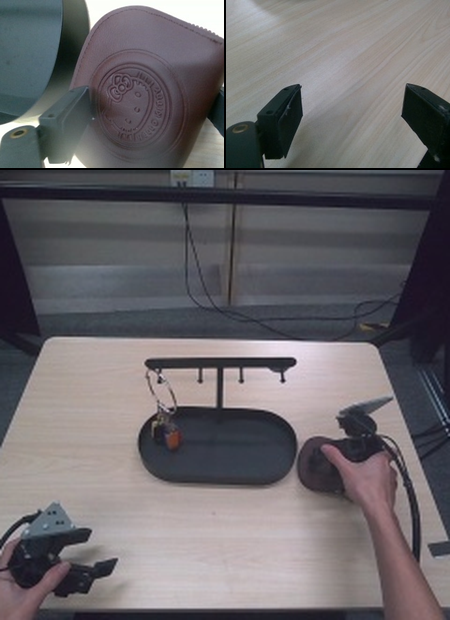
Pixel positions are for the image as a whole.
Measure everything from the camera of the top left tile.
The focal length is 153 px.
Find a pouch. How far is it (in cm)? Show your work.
Location: (141, 70)
Endpoints: (76, 65), (201, 124)
Span in pixels = sqrt((201 - 76)^2 + (124 - 65)^2) = 138 px
Actual span: about 8.3 cm
Distance = focal length * actual span / span in pixels = 153 * 8.3 / 138 = 9.2 cm
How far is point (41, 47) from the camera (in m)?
0.135
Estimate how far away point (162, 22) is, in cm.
8.2
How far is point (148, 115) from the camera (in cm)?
8.6
